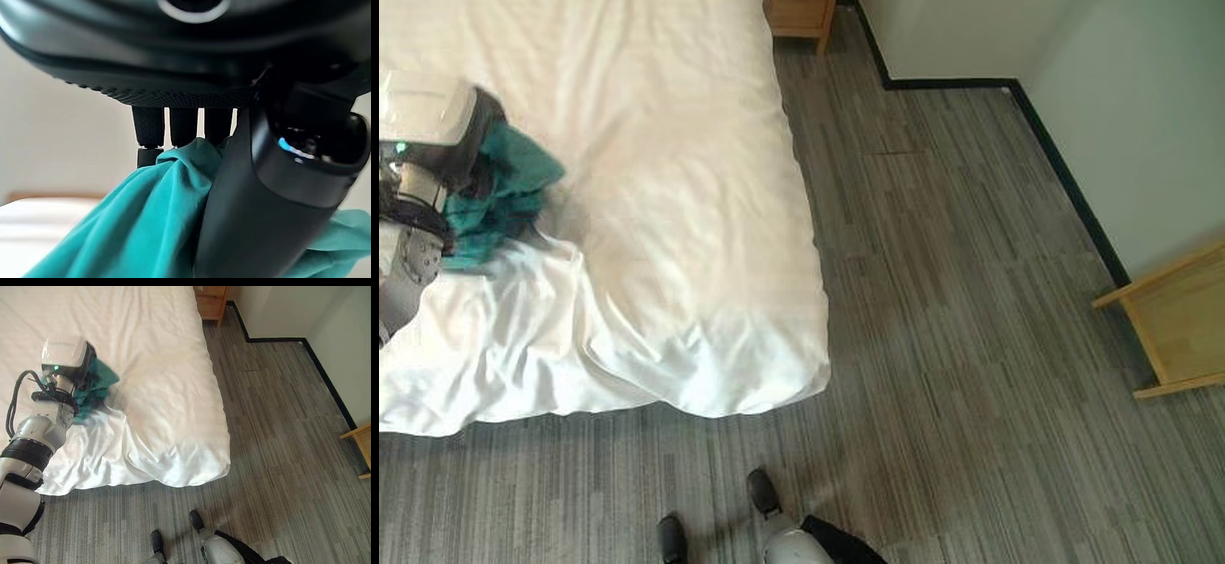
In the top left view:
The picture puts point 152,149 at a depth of 0.140 metres.
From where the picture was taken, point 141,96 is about 0.077 metres away.
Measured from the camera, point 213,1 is 0.043 metres away.
